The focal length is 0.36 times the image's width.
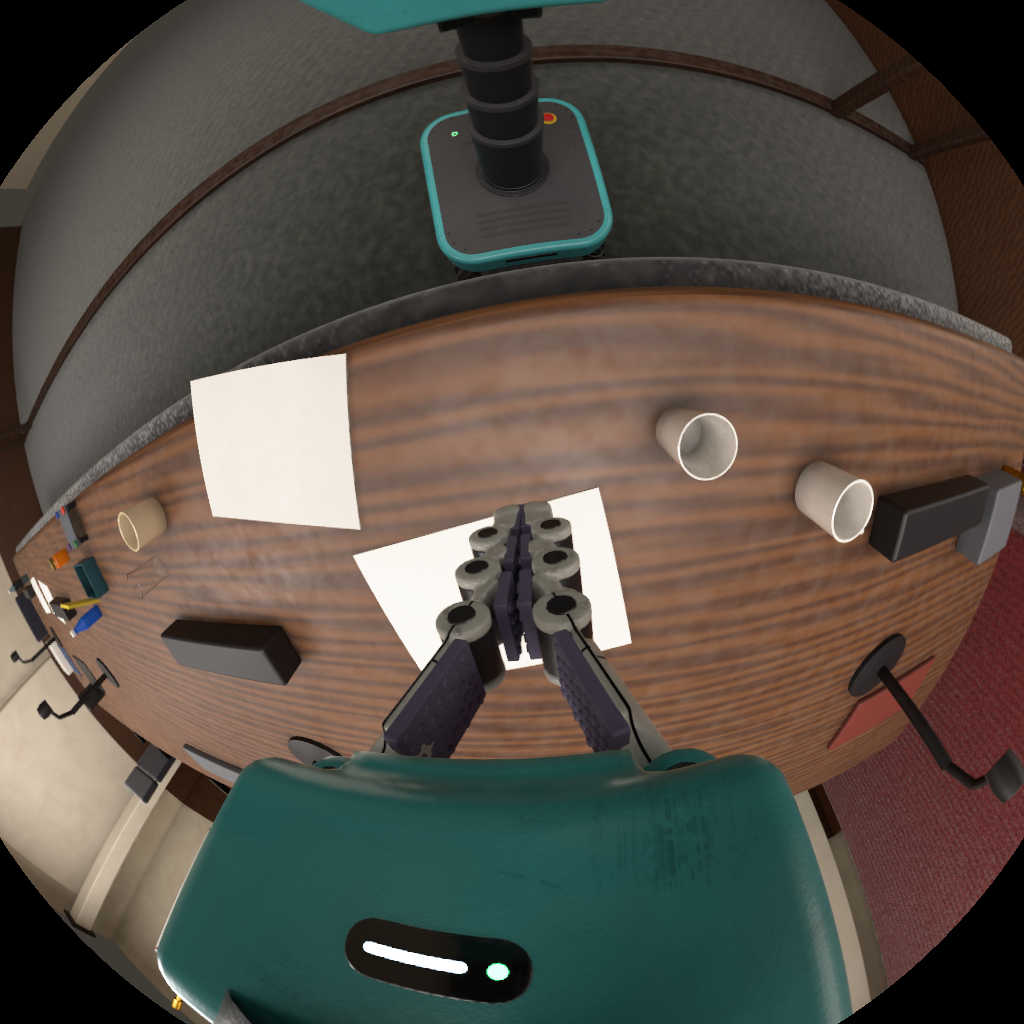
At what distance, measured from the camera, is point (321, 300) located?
3.410 feet

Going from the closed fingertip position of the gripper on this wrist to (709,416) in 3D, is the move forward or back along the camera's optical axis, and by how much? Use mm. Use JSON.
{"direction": "forward", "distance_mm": 198}

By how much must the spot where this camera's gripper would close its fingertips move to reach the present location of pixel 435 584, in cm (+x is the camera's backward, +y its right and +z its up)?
(-36.3, -11.5, -9.1)

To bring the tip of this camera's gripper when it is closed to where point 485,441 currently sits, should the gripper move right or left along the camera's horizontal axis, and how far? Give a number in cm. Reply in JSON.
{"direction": "left", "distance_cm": 3.7}

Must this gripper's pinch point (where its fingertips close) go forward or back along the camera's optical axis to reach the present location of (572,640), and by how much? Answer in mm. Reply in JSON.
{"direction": "back", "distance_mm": 71}

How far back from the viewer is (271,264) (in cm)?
97.2

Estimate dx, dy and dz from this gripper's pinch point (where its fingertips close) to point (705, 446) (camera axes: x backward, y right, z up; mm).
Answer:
(-237, 223, 90)

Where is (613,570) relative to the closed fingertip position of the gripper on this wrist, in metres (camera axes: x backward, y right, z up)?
(-0.336, 0.134, -0.067)

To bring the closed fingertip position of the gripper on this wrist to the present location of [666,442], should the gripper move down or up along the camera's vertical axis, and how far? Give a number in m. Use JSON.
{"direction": "up", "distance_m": 0.089}

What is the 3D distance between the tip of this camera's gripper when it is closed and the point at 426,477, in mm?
331

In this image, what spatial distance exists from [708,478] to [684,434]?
8.6cm

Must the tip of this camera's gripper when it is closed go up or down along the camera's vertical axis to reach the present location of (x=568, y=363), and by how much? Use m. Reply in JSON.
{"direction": "up", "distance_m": 0.182}

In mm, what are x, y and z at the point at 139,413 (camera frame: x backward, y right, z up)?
(-1223, -2075, 549)

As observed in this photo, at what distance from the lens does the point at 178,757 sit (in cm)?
132.2

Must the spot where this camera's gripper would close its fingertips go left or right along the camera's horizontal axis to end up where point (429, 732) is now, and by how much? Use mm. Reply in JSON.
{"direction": "left", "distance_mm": 23}

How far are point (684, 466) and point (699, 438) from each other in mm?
98

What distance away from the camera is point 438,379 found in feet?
1.331

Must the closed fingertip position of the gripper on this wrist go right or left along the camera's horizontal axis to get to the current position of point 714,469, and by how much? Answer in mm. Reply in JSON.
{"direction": "right", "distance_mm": 211}

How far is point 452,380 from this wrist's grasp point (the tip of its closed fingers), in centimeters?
31.5

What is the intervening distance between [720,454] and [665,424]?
7.1 cm
